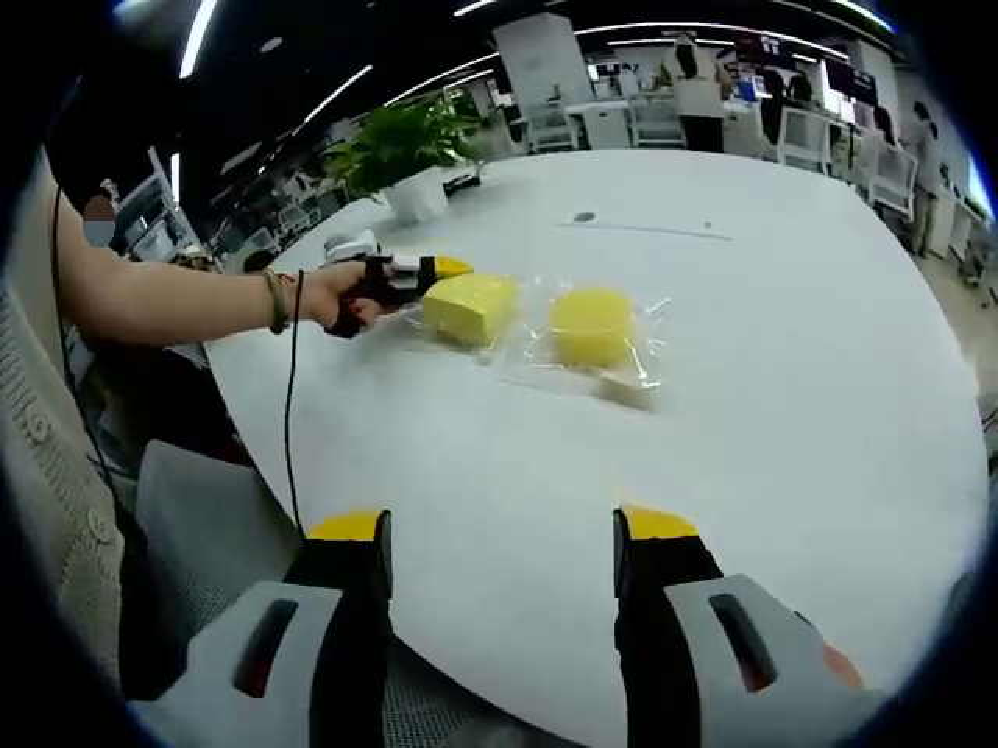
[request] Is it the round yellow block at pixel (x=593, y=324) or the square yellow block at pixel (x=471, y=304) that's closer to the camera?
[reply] the round yellow block
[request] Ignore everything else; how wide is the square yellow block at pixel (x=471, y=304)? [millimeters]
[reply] ~106 millimeters
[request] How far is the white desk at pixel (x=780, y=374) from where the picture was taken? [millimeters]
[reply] ~216 millimeters
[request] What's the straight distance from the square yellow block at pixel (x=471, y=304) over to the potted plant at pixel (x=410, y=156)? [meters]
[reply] ~0.547 meters
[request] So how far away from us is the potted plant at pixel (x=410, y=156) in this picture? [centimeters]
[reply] ~63.3 centimeters
